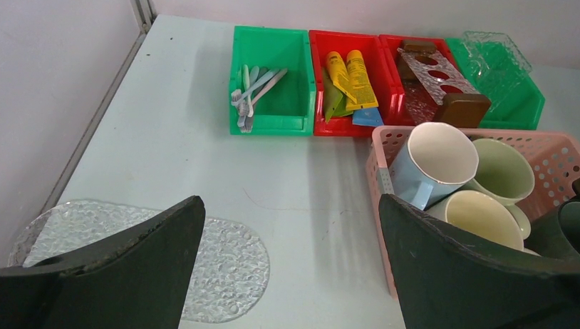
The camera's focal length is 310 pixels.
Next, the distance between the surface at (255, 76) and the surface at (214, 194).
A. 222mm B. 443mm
A
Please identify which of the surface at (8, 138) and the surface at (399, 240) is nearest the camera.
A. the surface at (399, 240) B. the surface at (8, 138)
A
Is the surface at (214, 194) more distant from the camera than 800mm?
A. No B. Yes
A
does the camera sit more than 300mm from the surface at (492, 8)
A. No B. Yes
B
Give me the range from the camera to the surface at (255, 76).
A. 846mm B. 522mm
B
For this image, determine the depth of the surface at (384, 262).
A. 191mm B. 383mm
B
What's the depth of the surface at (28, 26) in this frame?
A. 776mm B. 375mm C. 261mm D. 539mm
B
